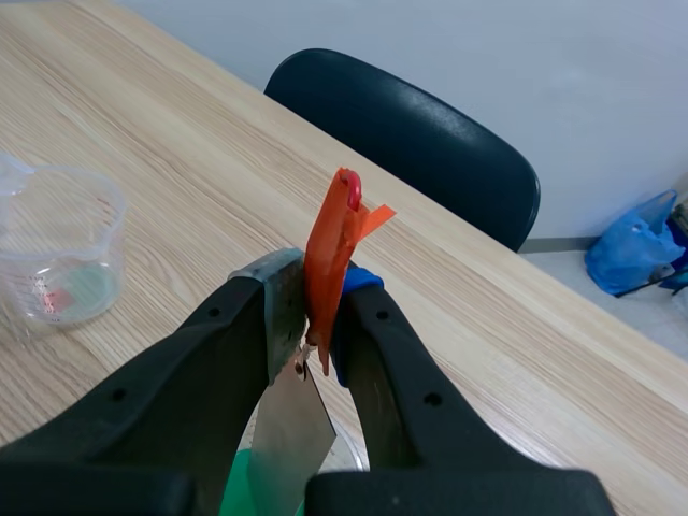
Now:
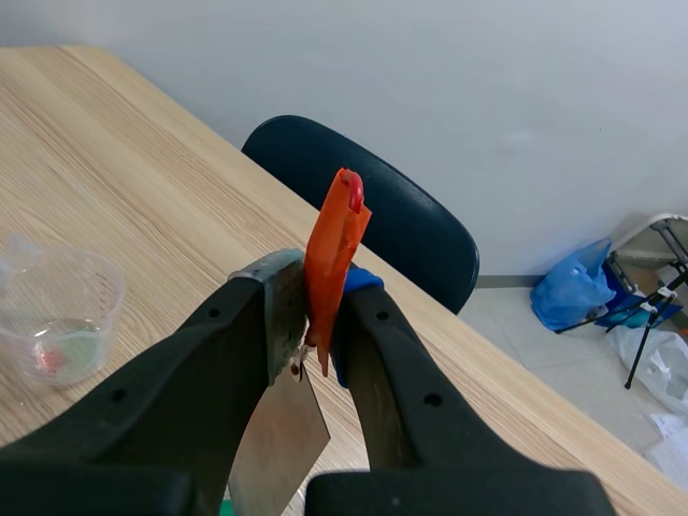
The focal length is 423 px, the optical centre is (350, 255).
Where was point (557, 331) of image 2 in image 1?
[617, 295]
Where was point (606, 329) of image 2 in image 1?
[673, 291]
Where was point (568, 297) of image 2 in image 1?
[628, 257]
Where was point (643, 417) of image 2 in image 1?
out of view
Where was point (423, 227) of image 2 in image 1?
[470, 157]
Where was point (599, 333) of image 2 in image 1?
[664, 296]
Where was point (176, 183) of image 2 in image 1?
[194, 124]
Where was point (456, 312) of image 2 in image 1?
[516, 248]
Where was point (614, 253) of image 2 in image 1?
[680, 206]
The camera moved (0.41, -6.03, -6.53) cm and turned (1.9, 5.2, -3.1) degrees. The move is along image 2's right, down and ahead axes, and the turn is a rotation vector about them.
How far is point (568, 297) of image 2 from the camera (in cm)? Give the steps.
Match in image 1: (628, 257)
Lens distortion: small
Corrected for the turn = (628, 257) rotated by (-1.9, -5.2, 3.1) degrees = (575, 284)
Disparity in y = 284 − 297 = -13 px
Pixels from centre = 284 − 255 = 29 px
Depth = (focal length × move down − pixels from centre × move ahead) ÷ disparity = (423 × (-6.03) − 29 × (-6.53)) ÷ (-13) = (-2550.69 − (-189.37)) ÷ (-13) = -2361.32 ÷ (-13) = 181.6 cm
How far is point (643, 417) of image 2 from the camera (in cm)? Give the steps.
Match in image 1: out of view, so can't triangulate
Depth by eye ≈ 171.0 cm
